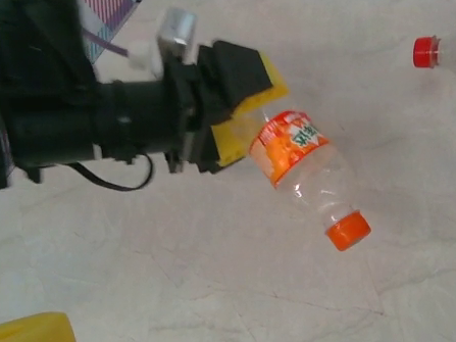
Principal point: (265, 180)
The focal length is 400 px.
Q1. From the gripper's fingertips, what is the position of the orange-label bottle, in mm? Axes: x right, y up, z backward.
A1. (17, 69, -222)

